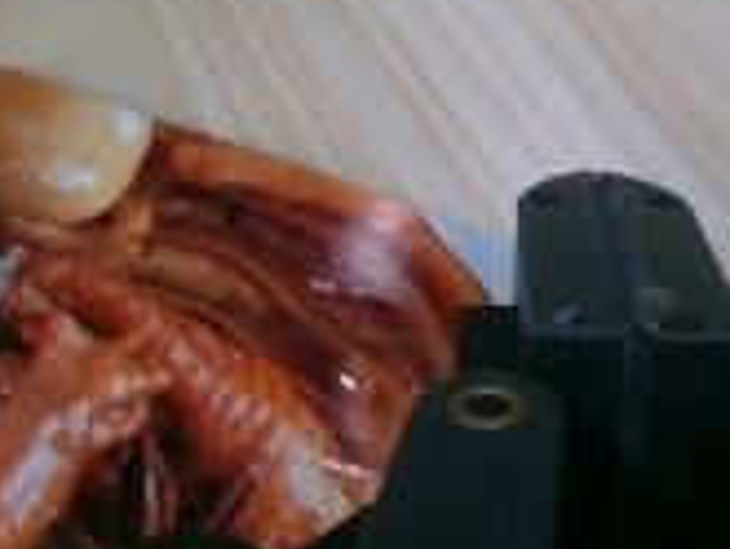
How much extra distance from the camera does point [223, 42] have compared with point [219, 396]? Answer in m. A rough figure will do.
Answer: 0.03
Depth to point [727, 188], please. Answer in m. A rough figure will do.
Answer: 0.12
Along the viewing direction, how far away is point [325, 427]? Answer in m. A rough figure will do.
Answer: 0.11
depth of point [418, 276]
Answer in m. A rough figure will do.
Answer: 0.12
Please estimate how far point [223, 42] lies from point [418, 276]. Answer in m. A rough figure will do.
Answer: 0.05
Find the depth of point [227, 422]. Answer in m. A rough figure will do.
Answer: 0.12
